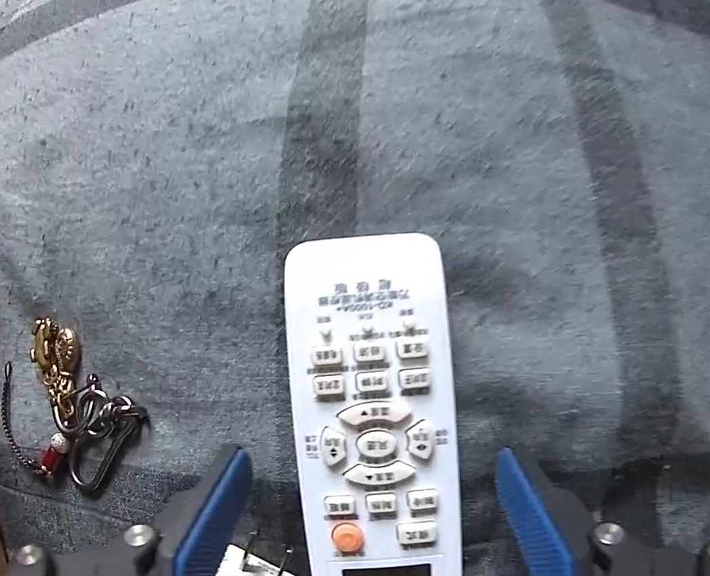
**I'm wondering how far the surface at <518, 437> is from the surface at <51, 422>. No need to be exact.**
0.18 m.

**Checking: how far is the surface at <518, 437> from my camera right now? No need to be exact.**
0.12 m.

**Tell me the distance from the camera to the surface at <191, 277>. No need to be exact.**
0.14 m.

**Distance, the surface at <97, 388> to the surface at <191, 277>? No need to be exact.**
0.06 m.

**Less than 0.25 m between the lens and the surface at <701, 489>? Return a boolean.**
True

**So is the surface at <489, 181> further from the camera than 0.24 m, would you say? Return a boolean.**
False

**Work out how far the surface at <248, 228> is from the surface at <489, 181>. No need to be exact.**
0.09 m.

